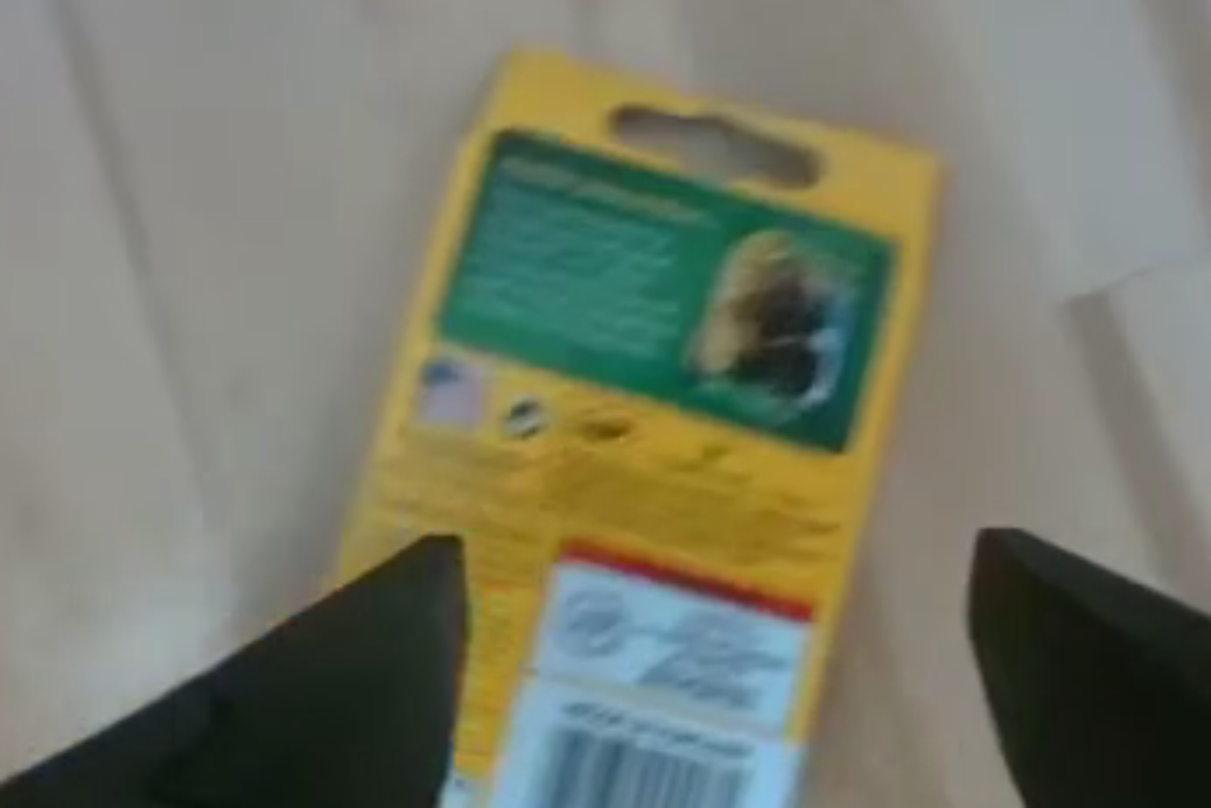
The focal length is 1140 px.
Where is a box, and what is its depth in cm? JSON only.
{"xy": [642, 459], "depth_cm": 16.1}
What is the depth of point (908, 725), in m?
0.17
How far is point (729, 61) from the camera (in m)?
0.18
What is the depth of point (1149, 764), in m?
0.08
